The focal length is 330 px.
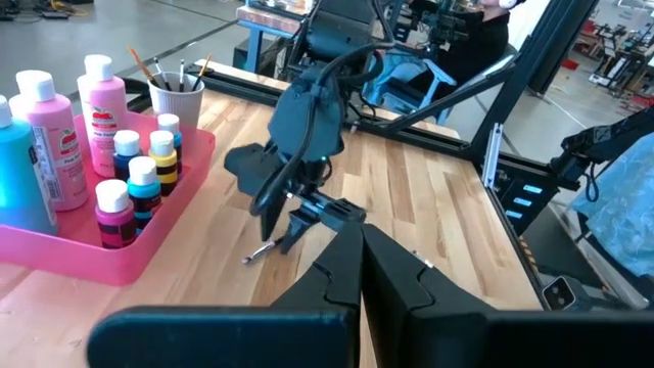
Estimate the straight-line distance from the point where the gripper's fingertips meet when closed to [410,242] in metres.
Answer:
0.434

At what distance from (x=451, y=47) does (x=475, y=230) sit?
4.397 ft

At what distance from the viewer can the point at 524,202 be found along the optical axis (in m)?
0.855

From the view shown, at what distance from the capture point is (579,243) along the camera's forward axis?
224.0 centimetres

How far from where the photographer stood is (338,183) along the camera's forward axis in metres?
0.606

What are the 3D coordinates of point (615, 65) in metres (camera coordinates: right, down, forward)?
(4.381, -1.843, 5.002)

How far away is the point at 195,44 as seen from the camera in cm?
354.7

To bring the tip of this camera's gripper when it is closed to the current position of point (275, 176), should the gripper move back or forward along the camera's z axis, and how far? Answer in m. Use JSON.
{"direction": "forward", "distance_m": 0.219}

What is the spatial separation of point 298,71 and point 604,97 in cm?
663.5

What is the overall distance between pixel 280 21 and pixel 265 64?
0.624m

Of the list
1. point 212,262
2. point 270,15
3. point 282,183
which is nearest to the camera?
point 282,183

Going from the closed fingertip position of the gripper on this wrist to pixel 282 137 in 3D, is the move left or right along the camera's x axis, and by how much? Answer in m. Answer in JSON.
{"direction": "left", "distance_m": 0.050}

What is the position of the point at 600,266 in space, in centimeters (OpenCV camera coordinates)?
(171.5, 50.4, 206.7)

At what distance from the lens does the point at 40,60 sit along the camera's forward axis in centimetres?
245.6

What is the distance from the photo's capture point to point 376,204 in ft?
1.906

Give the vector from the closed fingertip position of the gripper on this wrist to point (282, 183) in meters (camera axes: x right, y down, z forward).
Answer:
(-0.054, -0.022, 0.205)

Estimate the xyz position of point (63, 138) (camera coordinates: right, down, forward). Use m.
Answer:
(-0.291, -0.053, 0.359)

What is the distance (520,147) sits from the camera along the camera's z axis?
10.899 ft

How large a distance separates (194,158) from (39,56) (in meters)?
2.973

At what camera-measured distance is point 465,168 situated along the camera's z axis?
2.594 feet

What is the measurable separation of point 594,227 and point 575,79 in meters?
4.395

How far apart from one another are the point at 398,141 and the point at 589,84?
20.359 feet

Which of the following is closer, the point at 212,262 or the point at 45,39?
the point at 212,262

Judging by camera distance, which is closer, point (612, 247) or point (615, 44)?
point (612, 247)

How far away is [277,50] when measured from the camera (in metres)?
2.513

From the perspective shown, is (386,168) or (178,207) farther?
(386,168)

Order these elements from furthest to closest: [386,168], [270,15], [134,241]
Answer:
[270,15]
[386,168]
[134,241]
